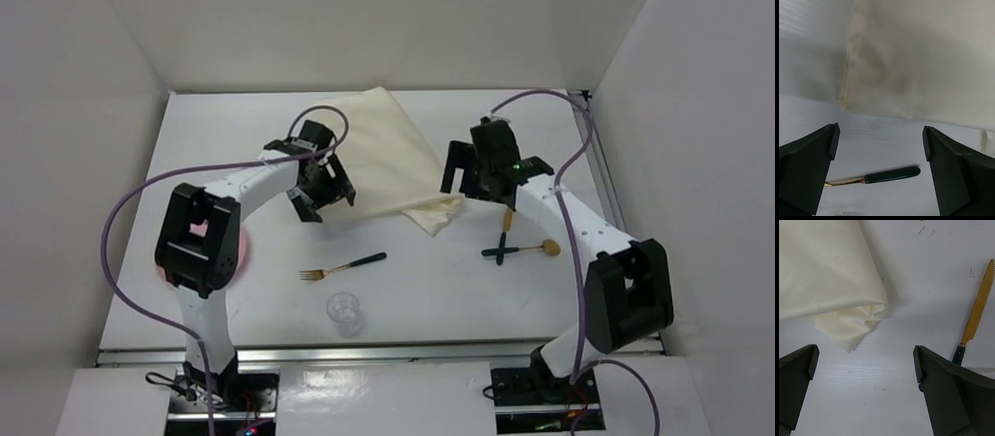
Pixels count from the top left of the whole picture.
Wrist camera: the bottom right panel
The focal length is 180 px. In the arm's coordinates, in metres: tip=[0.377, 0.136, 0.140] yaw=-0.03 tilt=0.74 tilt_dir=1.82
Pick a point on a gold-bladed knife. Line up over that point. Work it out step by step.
Gold-bladed knife: at (978, 305)
Where the gripper would land: (888, 327)
Gap right in the image ≈ 0.119 m
Gap up in the image ≈ 0.034 m
Image right, in the arm's axes = (cos(yaw), sin(yaw)) = (cos(-0.03), sin(-0.03)) = (1.000, -0.030)
Image up, in the arm's axes = (-sin(yaw), cos(yaw)) = (0.030, 1.000)
Move = gap right · image right + gap up · image up = 0.119 · (1.000, -0.030) + 0.034 · (0.030, 1.000) = (0.120, 0.030) m
New position = tip + move = (0.377, 0.136) + (0.120, 0.030) = (0.497, 0.166) m
Length of the move = √(0.120² + 0.030²) = 0.124 m
Lined up before the move (within 0.02 m)? 0.124 ≥ 0.02, so no
